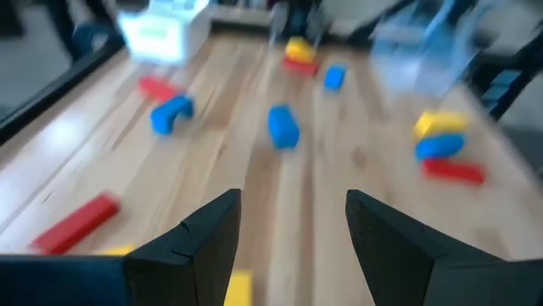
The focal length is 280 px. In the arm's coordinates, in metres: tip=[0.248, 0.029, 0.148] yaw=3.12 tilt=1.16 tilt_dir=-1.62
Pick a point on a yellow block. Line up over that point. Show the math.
Yellow block: pixel (436, 122)
Spot straight below the gripper: below the image
Error right in the image: about 0.252 m
Error up in the image: about 0.277 m
Image right, in the arm's axes = (cos(yaw), sin(yaw)) = (cos(3.12), sin(3.12)) = (-1.000, 0.022)
Image up, in the arm's axes = (-sin(yaw), cos(yaw)) = (-0.022, -1.000)
Move = error right * image right + error up * image up = 0.252 * (-1.000, 0.022) + 0.277 * (-0.022, -1.000) = (-0.258, -0.271) m
New position = tip + move = (0.248, 0.029) + (-0.258, -0.271) = (-0.010, -0.242) m
Distance to move = sqrt((-0.258)^2 + (-0.271)^2) = 0.374 m
Lined up before the move (within 0.02 m)? 0.374 >= 0.02, so no
